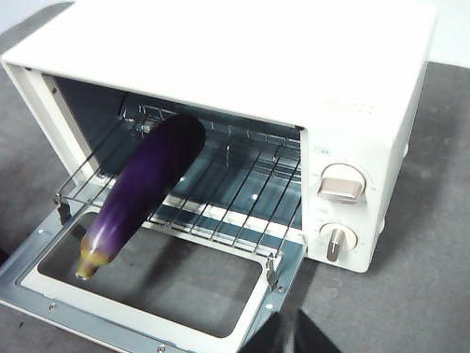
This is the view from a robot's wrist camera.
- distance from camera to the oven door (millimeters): 452
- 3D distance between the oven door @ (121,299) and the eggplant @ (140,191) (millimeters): 121
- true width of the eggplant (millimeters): 48
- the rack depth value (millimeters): 525
